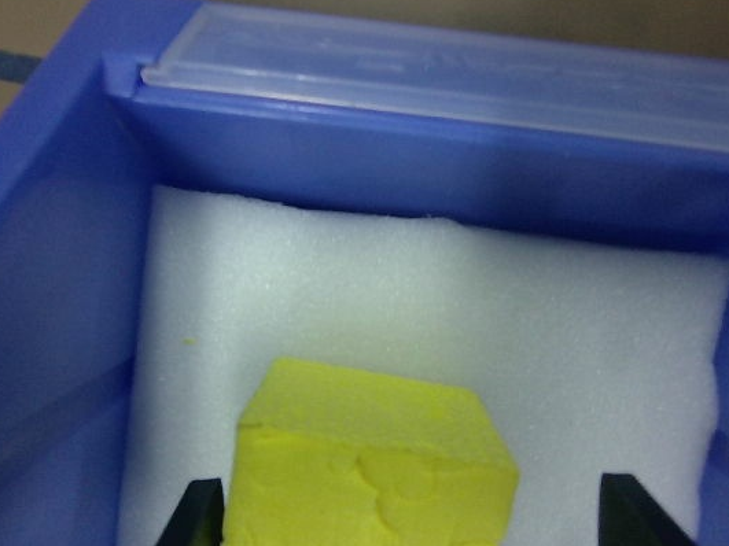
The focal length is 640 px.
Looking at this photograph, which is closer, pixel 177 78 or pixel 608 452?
pixel 177 78

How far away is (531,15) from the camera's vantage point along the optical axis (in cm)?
20.8

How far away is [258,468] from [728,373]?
0.448ft

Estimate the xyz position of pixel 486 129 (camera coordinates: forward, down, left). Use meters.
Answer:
(0.150, -0.034, -0.029)

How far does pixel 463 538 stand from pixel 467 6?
163 millimetres

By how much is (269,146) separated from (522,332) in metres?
0.090

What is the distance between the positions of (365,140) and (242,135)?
3.1 cm

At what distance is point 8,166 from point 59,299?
0.034 m

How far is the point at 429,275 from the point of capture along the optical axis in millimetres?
186

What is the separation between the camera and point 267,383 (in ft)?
0.524

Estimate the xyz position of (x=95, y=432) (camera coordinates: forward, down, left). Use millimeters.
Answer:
(174, 44, 74)

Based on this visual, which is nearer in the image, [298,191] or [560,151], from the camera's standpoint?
[560,151]

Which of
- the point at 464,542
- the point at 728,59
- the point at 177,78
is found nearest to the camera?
the point at 464,542

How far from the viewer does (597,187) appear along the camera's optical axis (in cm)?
16.3

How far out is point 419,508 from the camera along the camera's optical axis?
12.9 cm

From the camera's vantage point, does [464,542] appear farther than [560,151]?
No

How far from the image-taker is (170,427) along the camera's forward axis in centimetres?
19.0

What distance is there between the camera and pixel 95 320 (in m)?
0.164

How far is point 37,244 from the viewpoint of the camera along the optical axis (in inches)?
5.29

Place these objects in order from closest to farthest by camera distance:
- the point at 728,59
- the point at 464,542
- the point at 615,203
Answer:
1. the point at 464,542
2. the point at 615,203
3. the point at 728,59

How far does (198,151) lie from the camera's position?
0.169m

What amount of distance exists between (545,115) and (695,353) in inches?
3.45

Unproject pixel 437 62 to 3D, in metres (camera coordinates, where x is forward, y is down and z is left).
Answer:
(0.163, -0.054, -0.019)
